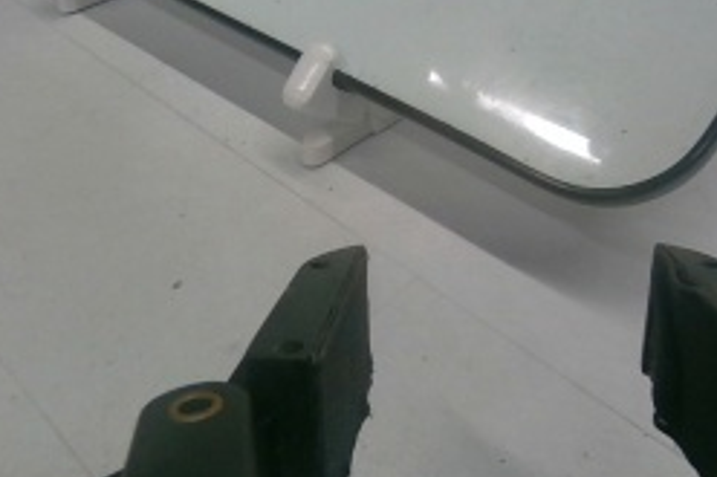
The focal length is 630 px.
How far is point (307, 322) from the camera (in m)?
0.078
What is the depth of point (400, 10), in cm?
19.0
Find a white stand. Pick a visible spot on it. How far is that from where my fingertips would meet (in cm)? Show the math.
Where the fingertips would meet: at (502, 296), depth ≈ 11.2 cm
White stand: at (354, 119), depth ≈ 21.2 cm
Forward = object depth - fingertip depth = 21.2 - 11.2 = 10.0 cm
Right of the fingertips ≈ -4.2 cm
Down from the fingertips ≈ -5.4 cm
Straight-line distance = √(forward² + right² + down²) = √(10.0² + (-4.2)² + (-5.4)²) = 12.1 cm
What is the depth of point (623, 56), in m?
0.159
